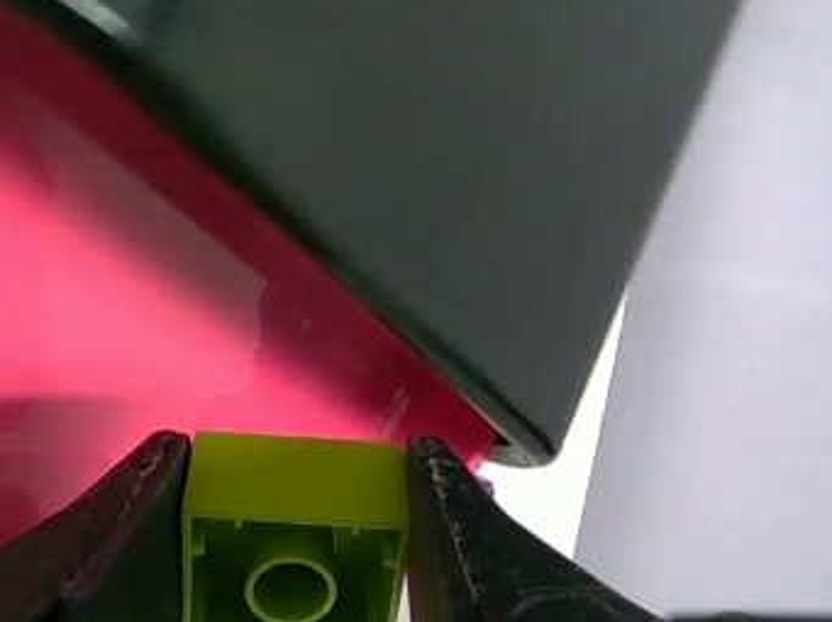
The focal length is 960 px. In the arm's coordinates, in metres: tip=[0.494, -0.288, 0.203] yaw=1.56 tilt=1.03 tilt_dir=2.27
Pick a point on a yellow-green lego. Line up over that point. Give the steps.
Yellow-green lego: at (294, 520)
Where the gripper would land: (75, 383)
Gap right in the image ≈ -0.018 m (measured in the arm's xy plane; from this camera angle, the point appears right of the landing spot)
Gap up in the image ≈ 0.000 m
Image right, in the arm's axes = (cos(yaw), sin(yaw)) = (cos(1.56), sin(1.56)) = (0.011, 1.000)
Image up, in the arm's axes = (-sin(yaw), cos(yaw)) = (-1.000, 0.011)
Move = gap right * image right + gap up * image up = -0.018 * (0.011, 1.000) + 0.000 * (-1.000, 0.011) = (0.000, -0.018) m
Goal = tip + move = (0.494, -0.288) + (0.000, -0.018) = (0.494, -0.306) m
Distance to move = sqrt(0.000^2 + (-0.018)^2) = 0.018 m
Lined up to begin with (within 0.02 m)? 0.018 < 0.02, so yes
